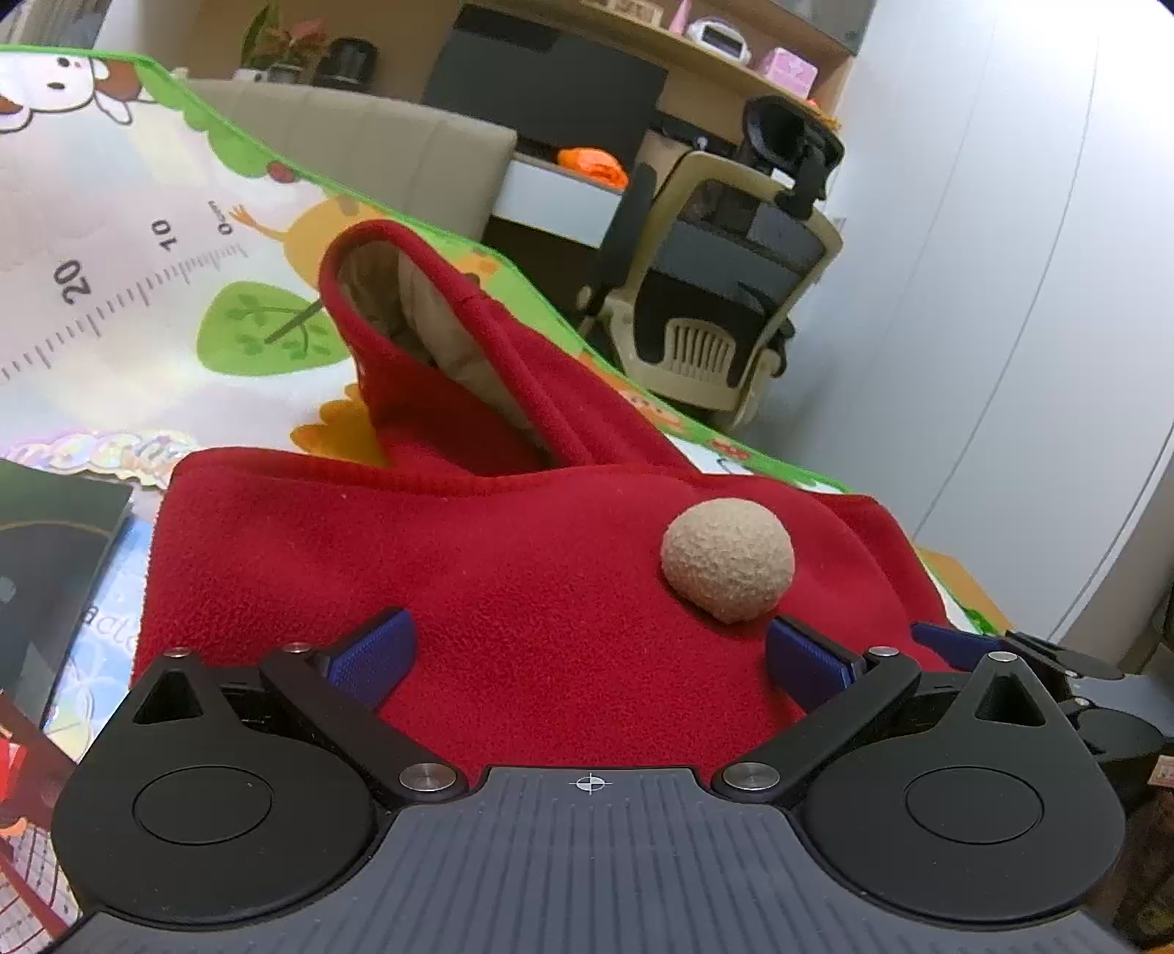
The real width of the beige pompom is roughly 4.1 centimeters.
Of the red garment and the beige pompom, nearest the camera position is the red garment.
